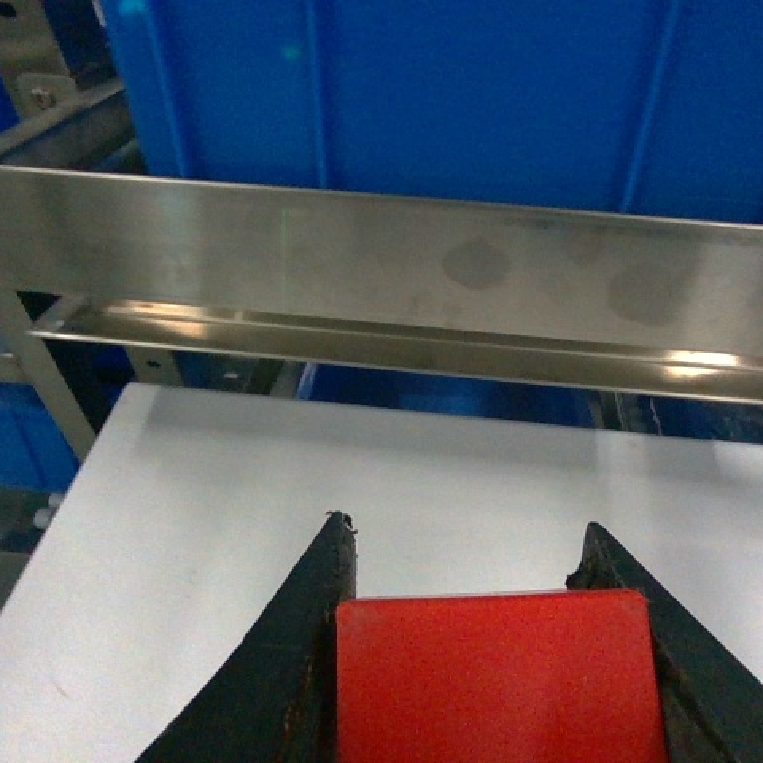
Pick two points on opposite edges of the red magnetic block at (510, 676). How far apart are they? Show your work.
Actual span ~ 3.6 cm
Edge pixels: (337, 676), (654, 676)
Span in pixels = 654 - 337 = 317 px
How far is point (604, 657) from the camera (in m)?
0.070
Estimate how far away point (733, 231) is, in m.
0.279
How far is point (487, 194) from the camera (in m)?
0.302
